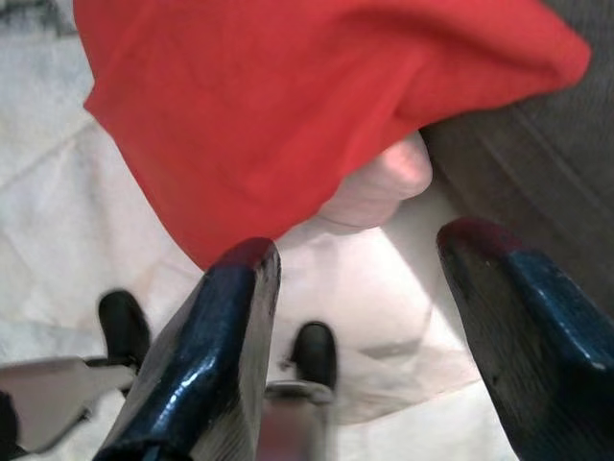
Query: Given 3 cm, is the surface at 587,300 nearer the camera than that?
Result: No
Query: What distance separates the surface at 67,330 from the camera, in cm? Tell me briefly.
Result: 65.8 cm or so.
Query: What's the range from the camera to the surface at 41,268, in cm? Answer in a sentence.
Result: The depth is 66.1 cm.
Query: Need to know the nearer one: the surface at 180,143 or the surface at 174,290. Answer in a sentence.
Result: The surface at 180,143 is closer.
